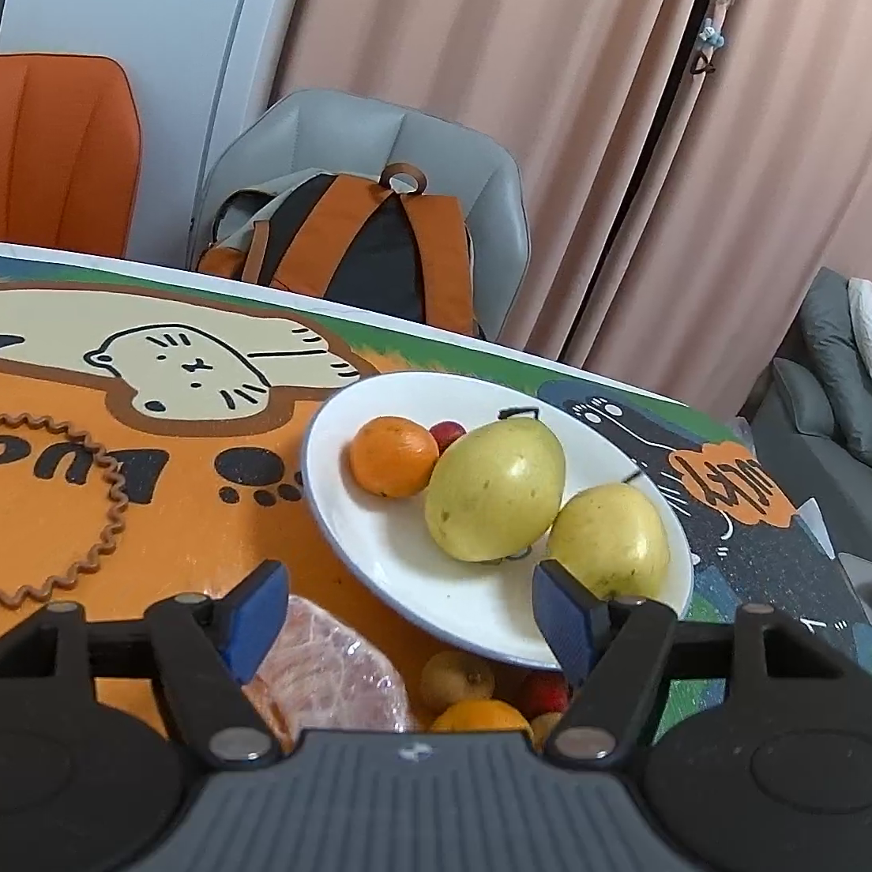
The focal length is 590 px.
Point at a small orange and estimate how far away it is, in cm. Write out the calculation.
Pixel: (394, 456)
Edges: (375, 494), (407, 419)
Size in pixels = sqrt((407 - 375)^2 + (494 - 419)^2) = 82 px
True size ≈ 3.9 cm
Distance from the camera = focal length * true size / size in pixels = 590 * 3.9 / 82 = 28.1 cm
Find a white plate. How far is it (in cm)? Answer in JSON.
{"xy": [478, 609], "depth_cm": 25.5}
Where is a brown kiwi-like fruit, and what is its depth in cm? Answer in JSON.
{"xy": [451, 677], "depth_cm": 20.2}
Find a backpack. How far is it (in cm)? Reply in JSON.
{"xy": [341, 238], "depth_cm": 70.1}
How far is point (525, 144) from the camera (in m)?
1.380
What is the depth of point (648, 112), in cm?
129.4
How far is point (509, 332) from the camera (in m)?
1.691
